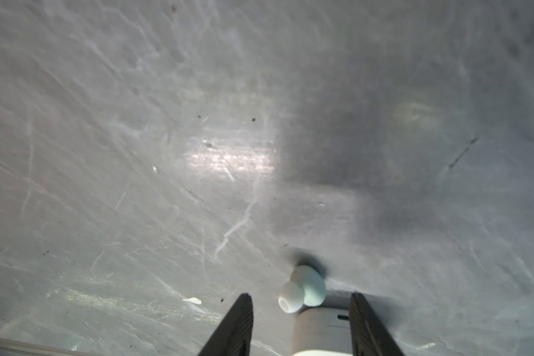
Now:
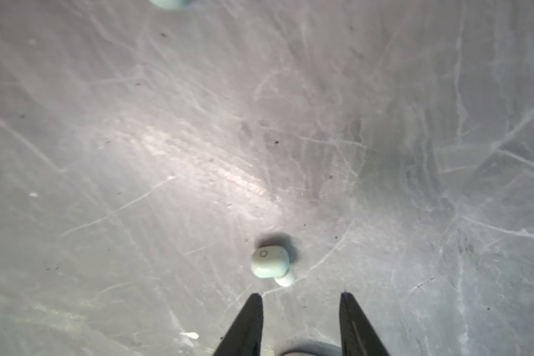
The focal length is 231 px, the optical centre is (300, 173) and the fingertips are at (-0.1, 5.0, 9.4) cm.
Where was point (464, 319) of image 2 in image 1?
out of view
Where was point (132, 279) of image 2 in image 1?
[105, 250]
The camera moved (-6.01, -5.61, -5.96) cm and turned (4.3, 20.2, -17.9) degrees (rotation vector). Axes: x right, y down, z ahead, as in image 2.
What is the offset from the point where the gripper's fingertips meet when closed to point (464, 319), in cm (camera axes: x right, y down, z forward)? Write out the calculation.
In image 1: out of view, so can't triangulate
Estimated depth ≈ 17.7 cm
Right of the camera ≈ 12.6 cm
Down from the camera ≈ 10.5 cm
Offset = (right, down, depth) − fingertips = (12.6, 10.5, 17.7) − (-0.1, 5.0, 9.4) = (12.7, 5.5, 8.3) cm
Would closing now pinch that exact spot? no
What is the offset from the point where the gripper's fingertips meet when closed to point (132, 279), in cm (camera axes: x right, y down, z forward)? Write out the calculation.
In image 1: (105, 250)
Lens distortion: small
With the camera's turn undone = (105, 250) rotated by (-4.3, -20.2, 17.9) degrees = (-149, 199)
Shift in x = -149 − 132 = -281 px
Pixels from centre = -149 − 300 = -449 px
Depth = (focal length × move right − pixels from centre × move ahead) ÷ shift = (231 × (-6.01) − (-449) × (-5.96)) ÷ (-281) = (-1388.31 − 2676.04) ÷ (-281) = -4064.35 ÷ (-281) = 14.5 cm
Right of the camera ≈ -10.6 cm
Down from the camera ≈ 6.3 cm
Offset = (right, down, depth) − fingertips = (-10.6, 6.3, 14.5) − (-0.1, 5.0, 9.4) = (-10.5, 1.3, 5.1) cm
Would closing now pinch that exact spot? no
